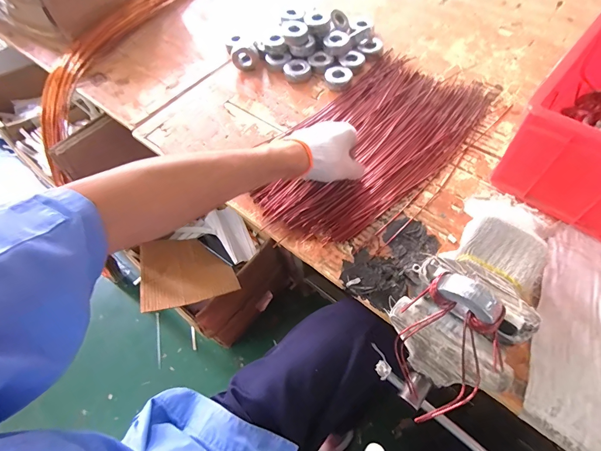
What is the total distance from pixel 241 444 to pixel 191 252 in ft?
2.21

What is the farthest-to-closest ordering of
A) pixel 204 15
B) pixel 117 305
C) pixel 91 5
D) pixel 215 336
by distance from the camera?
pixel 117 305 → pixel 215 336 → pixel 204 15 → pixel 91 5

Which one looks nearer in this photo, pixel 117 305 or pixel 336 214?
pixel 336 214

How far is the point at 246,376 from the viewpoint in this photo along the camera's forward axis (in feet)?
1.68

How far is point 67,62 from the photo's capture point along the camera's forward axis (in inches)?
29.07

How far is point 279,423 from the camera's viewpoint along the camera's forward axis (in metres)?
0.46

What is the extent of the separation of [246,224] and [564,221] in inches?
30.75

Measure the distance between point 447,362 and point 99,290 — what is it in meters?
1.31

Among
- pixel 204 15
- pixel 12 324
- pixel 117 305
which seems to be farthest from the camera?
pixel 117 305

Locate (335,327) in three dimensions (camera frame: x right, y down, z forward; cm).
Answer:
(5.1, 14.8, 49.6)

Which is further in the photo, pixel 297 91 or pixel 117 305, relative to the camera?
pixel 117 305

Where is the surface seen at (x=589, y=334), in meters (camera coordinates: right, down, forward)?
(0.343, 0.129, 0.407)

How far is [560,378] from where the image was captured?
0.39 m

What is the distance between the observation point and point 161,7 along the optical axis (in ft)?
2.69

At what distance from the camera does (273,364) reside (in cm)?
50.3

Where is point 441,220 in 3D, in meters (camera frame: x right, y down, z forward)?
(0.207, -0.007, 0.503)

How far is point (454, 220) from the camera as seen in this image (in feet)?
1.65

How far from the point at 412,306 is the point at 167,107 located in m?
0.60

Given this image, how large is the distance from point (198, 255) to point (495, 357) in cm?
87.3

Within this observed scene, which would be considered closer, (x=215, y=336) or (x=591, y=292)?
(x=591, y=292)

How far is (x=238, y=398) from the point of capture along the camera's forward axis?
47.7 centimetres

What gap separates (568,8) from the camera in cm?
75.0

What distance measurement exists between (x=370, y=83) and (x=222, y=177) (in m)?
0.41
